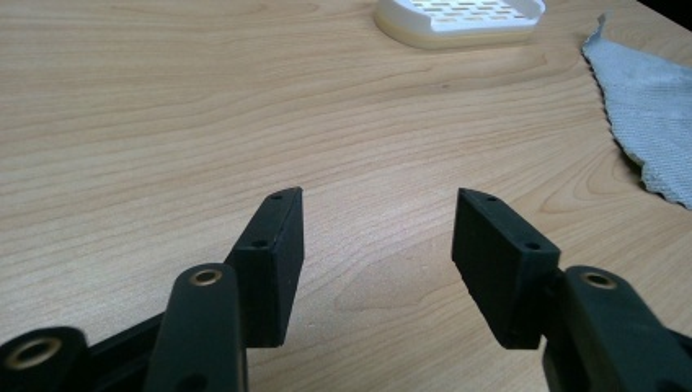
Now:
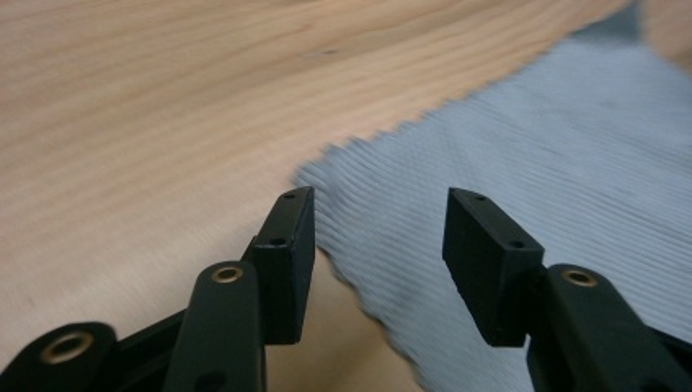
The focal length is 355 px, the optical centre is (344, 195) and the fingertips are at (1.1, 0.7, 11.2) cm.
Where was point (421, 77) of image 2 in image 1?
[507, 111]
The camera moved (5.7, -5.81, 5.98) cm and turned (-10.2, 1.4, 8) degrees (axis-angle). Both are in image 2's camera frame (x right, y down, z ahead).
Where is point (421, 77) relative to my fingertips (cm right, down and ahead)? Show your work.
In image 1: (507, 111)
Lens distortion: small
Without the rotation = (507, 111) rotated by (10.2, -1.4, -8) degrees = (489, 19)
Parallax in x = 489 - 421 = 68 px
Pixels from centre = 489 - 344 = 145 px
Depth = (focal length * move right - pixels from centre * move ahead) / parallax = (355 * 5.7 - 145 * 5.98) / 68 = (2023.5 - 867.1) / 68 = 1156.4 / 68 = 17.0 cm
Right of the camera = (x - centre x) * depth / focal length = (421 - 344) * 17.0 / 355 = 3.7 cm
Down from the camera = (y - centre y) * depth / focal length = (77 - 195) * 17.0 / 355 = -5.7 cm
From the fingertips = (right, down, depth) - fingertips = (3.7, -5.7, 17.0) - (1.1, 0.7, 11.2) = (2.6, -6.4, 5.8) cm
Between the fingers? no
